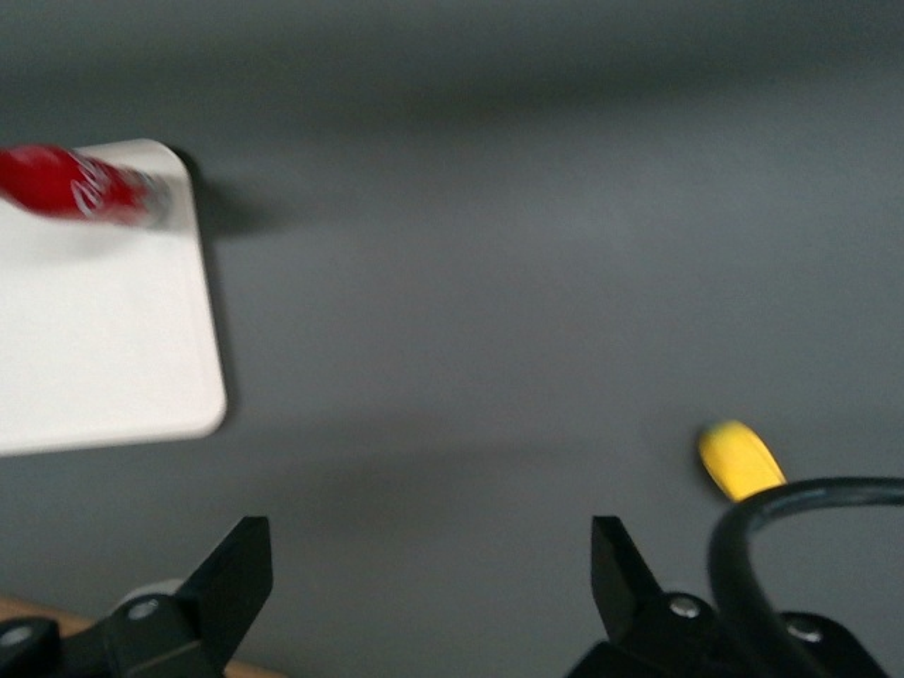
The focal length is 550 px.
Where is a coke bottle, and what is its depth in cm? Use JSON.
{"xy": [71, 185], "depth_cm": 38.8}
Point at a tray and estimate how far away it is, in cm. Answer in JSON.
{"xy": [99, 341], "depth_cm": 51.0}
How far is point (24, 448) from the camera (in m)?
0.53
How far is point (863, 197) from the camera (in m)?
0.47
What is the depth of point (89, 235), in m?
0.50
